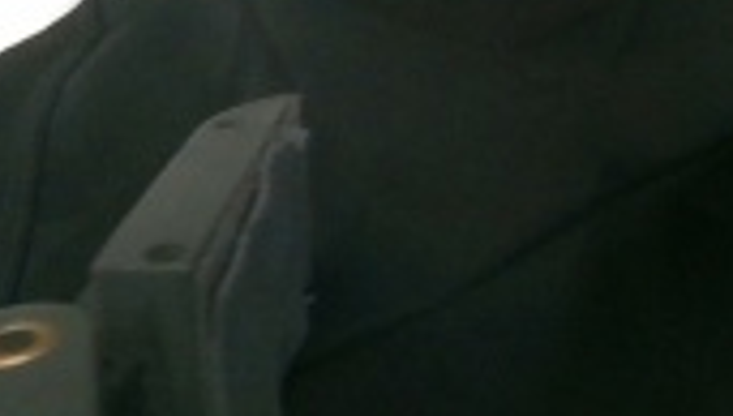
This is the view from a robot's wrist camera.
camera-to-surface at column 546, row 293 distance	6.3 inches.
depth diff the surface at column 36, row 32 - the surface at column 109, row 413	4.8 inches.
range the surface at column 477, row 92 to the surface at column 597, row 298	1.7 inches.
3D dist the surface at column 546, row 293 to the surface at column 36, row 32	4.4 inches.
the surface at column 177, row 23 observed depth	7.4 inches.
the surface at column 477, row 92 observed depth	6.8 inches.
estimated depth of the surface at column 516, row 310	6.3 inches.
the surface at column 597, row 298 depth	6.3 inches.
